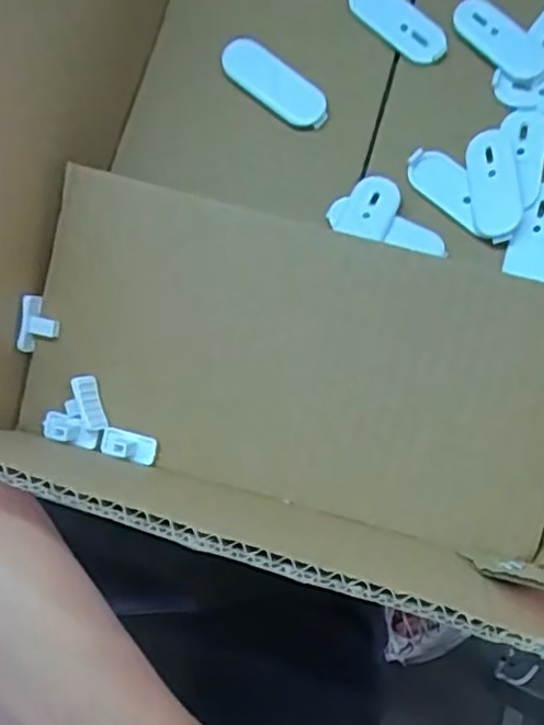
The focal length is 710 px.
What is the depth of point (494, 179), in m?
0.280
